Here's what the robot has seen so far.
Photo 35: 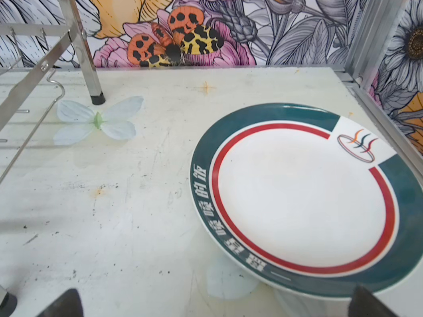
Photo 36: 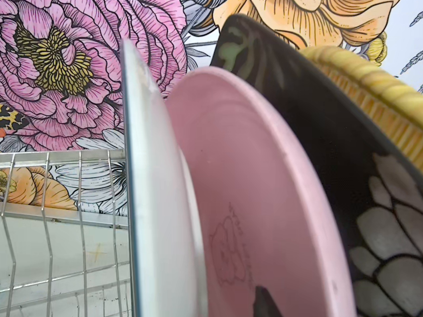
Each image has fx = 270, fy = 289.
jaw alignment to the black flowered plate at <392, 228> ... Right 2 inches; up 1 inch.
